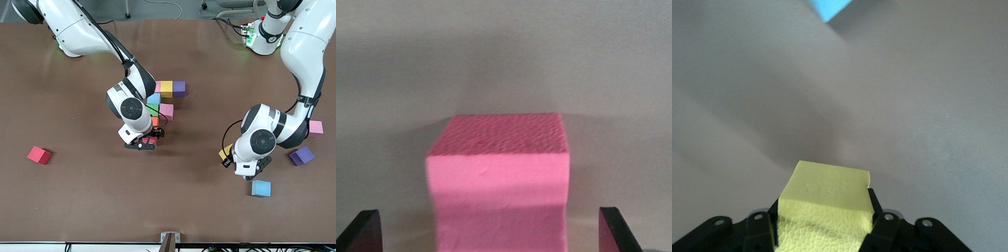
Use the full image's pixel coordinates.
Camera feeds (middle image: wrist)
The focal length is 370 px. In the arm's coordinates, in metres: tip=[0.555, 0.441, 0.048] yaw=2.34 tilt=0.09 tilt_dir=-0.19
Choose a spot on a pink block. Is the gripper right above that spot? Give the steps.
Pink block: pixel (498, 194)
Going straight down, the gripper lands at: (490, 215)
Gap right in the picture ~ 0.005 m
Gap up in the picture ~ 0.016 m
Picture right, in the arm's axes = (cos(yaw), sin(yaw)) = (cos(2.34), sin(2.34)) = (-0.696, 0.718)
Picture up, in the arm's axes = (-sin(yaw), cos(yaw)) = (-0.718, -0.696)
Move = gap right * picture right + gap up * picture up = 0.005 * (-0.696, 0.718) + 0.016 * (-0.718, -0.696) = (-0.015, -0.008) m
New position = tip + move = (0.555, 0.441) + (-0.015, -0.008) = (0.540, 0.433) m
Length of the move = sqrt((-0.015)**2 + (-0.008)**2) = 0.017 m
Lined up (within 0.02 m)? 0.017 < 0.02, so yes
